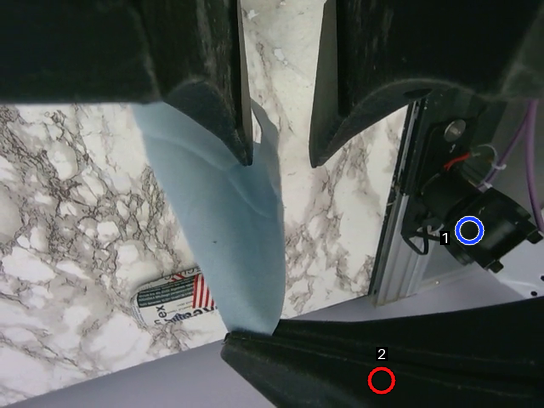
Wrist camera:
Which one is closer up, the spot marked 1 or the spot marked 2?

the spot marked 2

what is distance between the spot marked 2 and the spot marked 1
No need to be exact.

14 inches

